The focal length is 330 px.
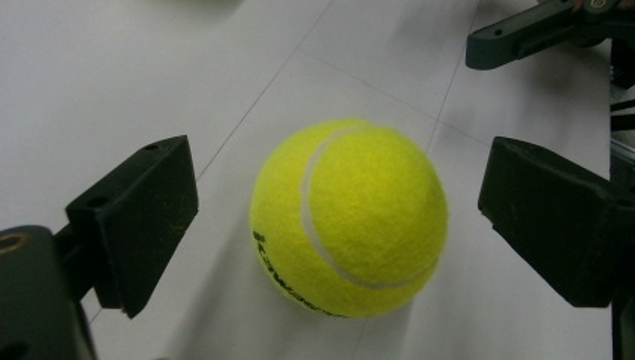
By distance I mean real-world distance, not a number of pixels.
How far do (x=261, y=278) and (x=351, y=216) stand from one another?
6.6cm

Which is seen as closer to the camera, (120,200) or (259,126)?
(120,200)

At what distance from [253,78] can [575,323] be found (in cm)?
19.8

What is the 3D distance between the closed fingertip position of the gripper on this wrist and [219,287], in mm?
67

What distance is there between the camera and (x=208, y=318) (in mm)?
122

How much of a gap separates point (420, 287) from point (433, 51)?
17.2 centimetres

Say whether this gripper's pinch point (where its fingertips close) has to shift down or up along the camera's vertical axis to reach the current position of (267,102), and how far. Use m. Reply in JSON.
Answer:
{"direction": "up", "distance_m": 0.036}

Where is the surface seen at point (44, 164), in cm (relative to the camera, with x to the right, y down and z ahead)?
(-11.4, -0.7, 13.5)

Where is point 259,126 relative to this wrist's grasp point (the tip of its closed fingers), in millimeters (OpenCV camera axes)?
(-34, -22, 56)

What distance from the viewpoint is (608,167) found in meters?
0.20

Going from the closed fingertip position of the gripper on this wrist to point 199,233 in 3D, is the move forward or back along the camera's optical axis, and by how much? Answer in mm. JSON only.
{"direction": "forward", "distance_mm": 28}

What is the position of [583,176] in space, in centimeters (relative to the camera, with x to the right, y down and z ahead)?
(5.6, -0.1, 6.8)

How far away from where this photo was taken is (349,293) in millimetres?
88

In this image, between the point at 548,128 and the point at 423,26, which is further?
the point at 423,26

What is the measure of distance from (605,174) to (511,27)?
11.9cm

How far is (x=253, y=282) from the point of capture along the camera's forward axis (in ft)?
0.43

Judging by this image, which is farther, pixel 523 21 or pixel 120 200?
pixel 523 21

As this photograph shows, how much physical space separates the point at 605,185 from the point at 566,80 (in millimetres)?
215

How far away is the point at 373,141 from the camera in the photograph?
95 millimetres

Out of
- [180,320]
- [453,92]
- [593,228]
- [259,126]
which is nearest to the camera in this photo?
[593,228]

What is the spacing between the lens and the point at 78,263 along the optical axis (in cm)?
6.1

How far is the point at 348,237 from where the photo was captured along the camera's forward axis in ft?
0.27

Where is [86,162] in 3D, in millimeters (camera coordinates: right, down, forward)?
(-99, -7, 138)

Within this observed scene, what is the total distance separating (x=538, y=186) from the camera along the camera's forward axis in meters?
0.07

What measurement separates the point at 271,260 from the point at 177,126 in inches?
3.70

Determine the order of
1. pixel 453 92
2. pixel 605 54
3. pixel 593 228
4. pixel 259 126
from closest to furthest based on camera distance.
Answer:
pixel 593 228
pixel 259 126
pixel 453 92
pixel 605 54

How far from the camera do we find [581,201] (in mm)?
65
